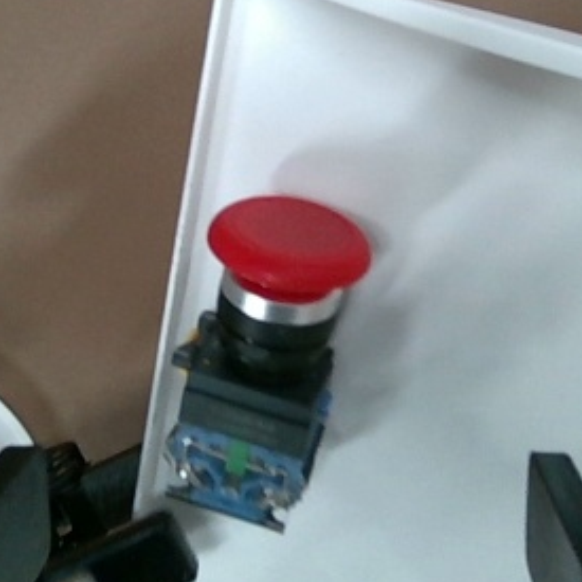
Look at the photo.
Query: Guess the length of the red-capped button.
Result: It's 4.0 cm long.
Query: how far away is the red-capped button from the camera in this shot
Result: The red-capped button sits about 20.0 cm away.
